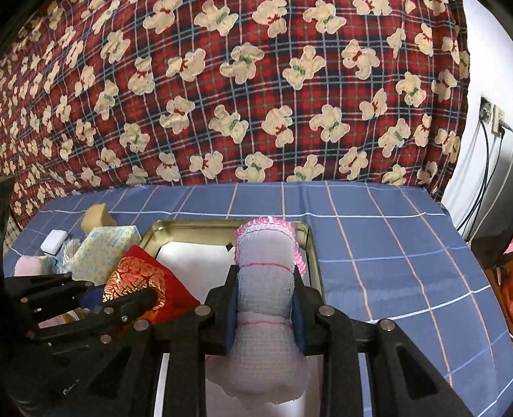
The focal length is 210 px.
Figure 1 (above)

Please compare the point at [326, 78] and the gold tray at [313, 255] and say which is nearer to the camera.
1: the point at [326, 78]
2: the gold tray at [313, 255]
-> 2: the gold tray at [313, 255]
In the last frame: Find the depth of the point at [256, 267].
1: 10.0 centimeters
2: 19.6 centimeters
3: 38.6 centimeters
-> 1: 10.0 centimeters
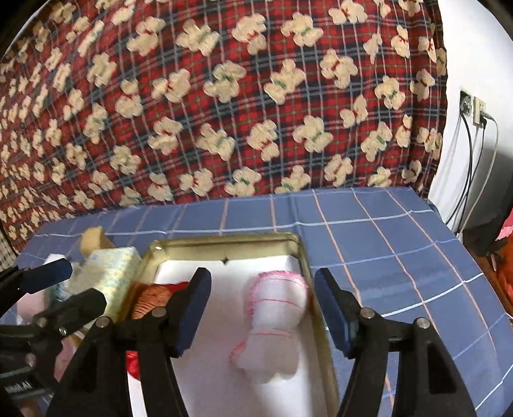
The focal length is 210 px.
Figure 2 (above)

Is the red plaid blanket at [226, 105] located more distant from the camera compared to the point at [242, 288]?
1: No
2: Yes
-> 2: Yes
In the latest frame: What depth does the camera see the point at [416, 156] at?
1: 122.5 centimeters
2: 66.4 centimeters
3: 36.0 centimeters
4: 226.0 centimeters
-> 3: 36.0 centimeters
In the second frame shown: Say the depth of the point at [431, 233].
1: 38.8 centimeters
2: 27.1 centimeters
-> 2: 27.1 centimeters
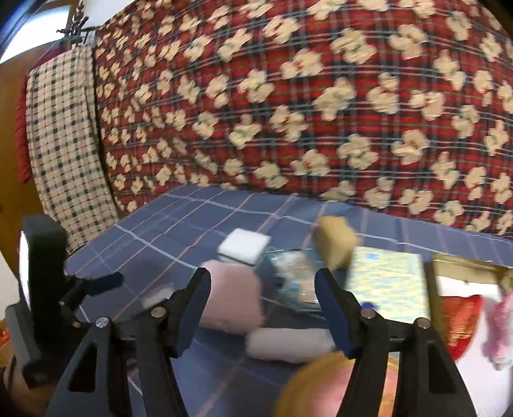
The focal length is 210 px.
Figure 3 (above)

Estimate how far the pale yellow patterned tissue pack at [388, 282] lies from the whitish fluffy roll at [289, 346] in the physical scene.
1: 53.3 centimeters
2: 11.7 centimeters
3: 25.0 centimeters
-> 2: 11.7 centimeters
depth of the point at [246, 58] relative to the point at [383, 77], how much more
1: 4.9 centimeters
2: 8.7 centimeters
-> 2: 8.7 centimeters
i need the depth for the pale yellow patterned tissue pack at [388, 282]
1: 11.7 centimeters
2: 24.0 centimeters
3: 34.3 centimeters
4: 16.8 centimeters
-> 4: 16.8 centimeters
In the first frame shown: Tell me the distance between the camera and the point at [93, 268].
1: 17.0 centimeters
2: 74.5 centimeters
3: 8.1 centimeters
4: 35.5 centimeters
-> 1: 17.0 centimeters
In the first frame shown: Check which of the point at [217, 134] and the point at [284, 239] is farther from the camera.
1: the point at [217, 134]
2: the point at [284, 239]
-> 1: the point at [217, 134]
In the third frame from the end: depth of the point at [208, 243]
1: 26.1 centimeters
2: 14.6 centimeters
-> 1: 26.1 centimeters
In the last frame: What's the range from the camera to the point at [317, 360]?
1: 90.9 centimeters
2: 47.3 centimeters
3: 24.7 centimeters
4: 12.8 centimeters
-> 4: 12.8 centimeters
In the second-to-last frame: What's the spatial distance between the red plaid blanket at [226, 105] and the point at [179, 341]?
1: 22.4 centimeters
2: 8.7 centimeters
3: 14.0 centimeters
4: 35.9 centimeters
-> 4: 35.9 centimeters
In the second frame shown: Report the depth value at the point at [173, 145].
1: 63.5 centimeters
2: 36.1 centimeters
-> 2: 36.1 centimeters
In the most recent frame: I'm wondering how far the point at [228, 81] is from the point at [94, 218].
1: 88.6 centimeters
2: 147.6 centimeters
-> 1: 88.6 centimeters
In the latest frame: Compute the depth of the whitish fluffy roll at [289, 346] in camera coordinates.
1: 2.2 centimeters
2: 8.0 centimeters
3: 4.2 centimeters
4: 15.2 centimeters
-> 4: 15.2 centimeters
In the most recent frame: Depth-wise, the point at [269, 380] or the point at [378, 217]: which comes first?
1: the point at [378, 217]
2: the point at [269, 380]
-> 2: the point at [269, 380]
